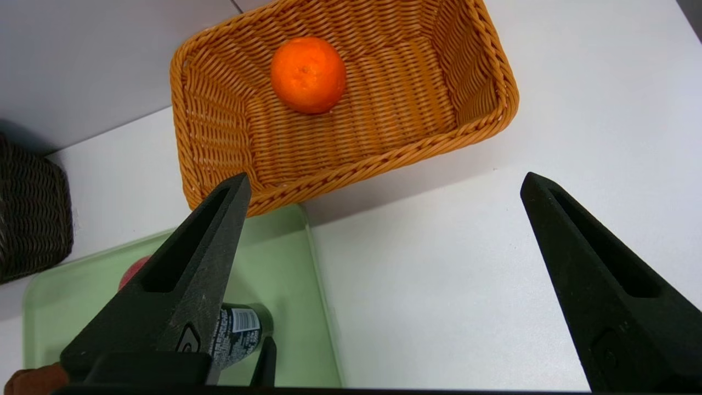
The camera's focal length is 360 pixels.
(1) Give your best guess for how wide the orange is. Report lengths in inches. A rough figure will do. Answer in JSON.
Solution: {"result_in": 3}
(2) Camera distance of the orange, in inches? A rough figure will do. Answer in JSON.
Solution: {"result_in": 13}
